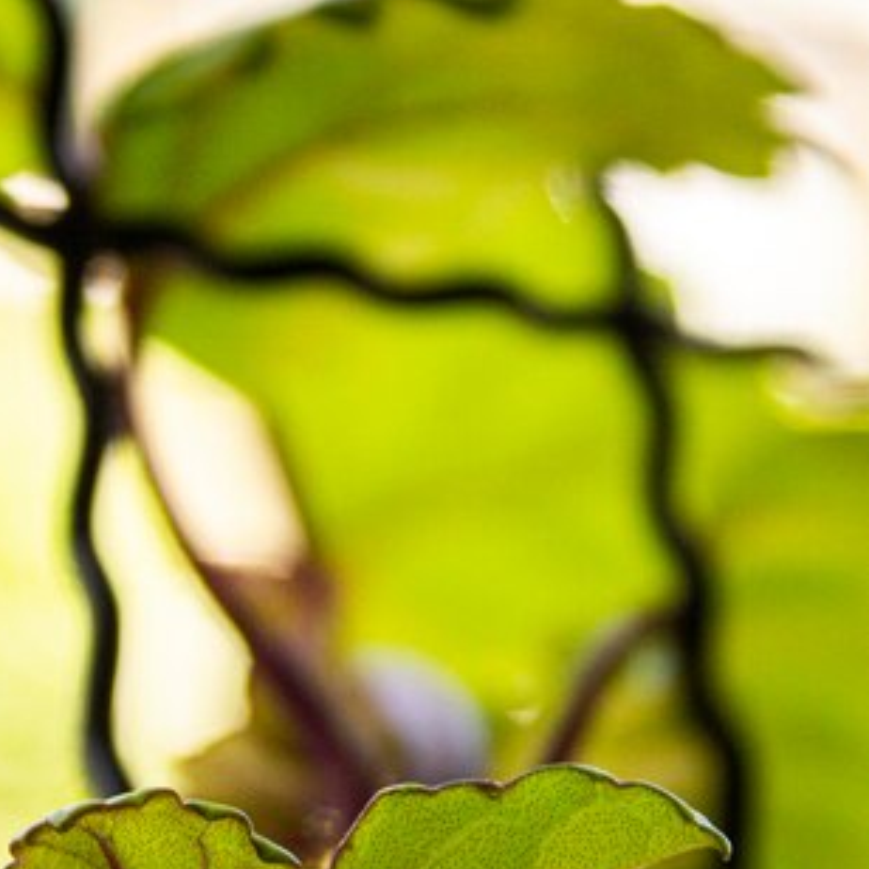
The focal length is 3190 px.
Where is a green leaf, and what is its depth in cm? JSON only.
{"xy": [435, 125], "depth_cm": 26.0}
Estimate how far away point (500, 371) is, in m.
0.283
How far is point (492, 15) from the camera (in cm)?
24.3
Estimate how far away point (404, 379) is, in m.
0.284
